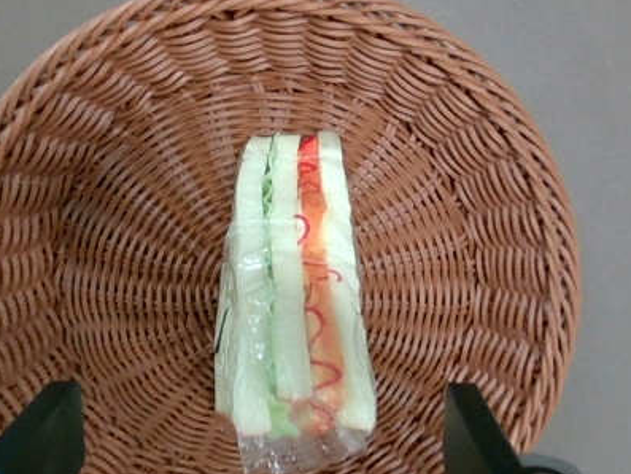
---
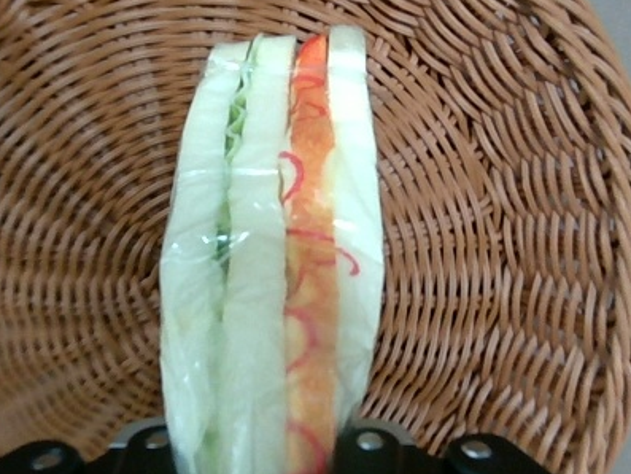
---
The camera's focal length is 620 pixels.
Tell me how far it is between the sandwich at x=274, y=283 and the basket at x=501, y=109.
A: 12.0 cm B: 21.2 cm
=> A
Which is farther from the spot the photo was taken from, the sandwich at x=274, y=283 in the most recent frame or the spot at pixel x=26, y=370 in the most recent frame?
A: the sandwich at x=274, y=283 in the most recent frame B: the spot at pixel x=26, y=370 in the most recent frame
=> B
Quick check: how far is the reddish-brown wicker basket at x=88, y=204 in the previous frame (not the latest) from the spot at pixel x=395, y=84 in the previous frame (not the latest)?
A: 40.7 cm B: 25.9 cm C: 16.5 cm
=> C
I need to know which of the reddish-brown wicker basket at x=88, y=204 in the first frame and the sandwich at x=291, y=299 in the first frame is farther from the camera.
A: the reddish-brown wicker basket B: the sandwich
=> A
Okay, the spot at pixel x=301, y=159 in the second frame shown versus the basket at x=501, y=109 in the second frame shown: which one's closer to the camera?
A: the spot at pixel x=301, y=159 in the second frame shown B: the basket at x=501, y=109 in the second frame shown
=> A
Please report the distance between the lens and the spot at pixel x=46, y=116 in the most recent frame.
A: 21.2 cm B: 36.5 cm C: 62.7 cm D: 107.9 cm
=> A
